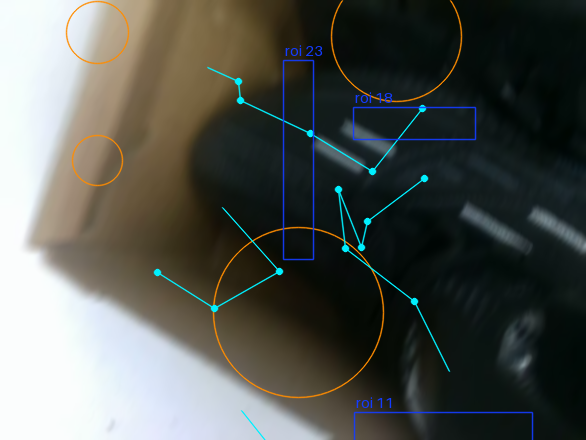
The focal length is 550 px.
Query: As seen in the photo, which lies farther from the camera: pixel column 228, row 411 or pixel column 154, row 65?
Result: pixel column 228, row 411
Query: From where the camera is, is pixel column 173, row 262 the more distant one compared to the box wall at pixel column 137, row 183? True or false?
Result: true
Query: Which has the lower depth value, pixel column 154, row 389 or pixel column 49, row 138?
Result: pixel column 154, row 389
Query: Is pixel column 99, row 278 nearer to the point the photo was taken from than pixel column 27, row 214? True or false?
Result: true
